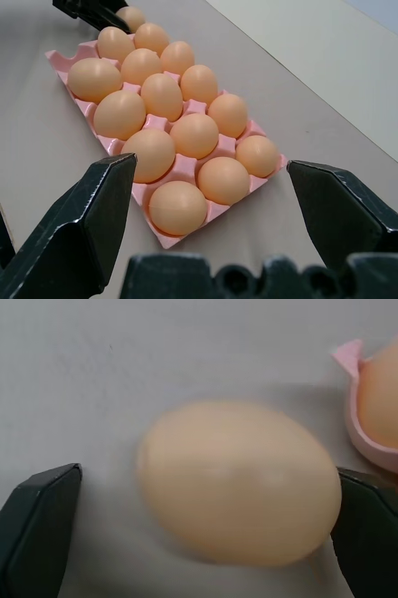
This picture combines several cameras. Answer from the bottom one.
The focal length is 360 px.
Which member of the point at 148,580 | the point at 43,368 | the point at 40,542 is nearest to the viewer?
the point at 40,542

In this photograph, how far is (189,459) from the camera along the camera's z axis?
0.258 ft

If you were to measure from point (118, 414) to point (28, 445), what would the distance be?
0.095 ft

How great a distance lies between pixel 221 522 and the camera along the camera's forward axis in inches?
2.99

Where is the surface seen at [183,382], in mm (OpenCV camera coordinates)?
(-6, -22, 123)

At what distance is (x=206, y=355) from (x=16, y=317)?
0.07m

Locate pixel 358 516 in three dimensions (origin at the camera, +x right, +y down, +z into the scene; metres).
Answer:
(0.035, 0.015, 0.082)

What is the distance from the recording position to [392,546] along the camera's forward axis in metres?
0.07

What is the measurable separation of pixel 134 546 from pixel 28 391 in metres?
0.06

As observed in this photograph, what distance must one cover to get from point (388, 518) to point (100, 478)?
7.1 centimetres

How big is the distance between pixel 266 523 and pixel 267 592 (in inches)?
1.00

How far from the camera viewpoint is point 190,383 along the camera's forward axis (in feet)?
0.41

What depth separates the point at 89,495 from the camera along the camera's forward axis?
0.10 metres

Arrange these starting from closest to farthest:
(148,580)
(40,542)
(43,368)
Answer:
(40,542)
(148,580)
(43,368)

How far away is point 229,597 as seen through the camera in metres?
0.09

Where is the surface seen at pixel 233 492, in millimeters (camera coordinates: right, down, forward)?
(7, 9, 76)

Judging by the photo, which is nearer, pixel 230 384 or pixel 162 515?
pixel 162 515

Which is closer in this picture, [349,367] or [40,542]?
[40,542]

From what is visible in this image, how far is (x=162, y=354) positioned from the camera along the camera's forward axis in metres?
0.13

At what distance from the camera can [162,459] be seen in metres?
0.08

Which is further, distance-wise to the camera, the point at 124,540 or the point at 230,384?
the point at 230,384

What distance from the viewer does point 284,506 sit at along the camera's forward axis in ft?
0.25

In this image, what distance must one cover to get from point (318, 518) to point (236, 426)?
27 millimetres
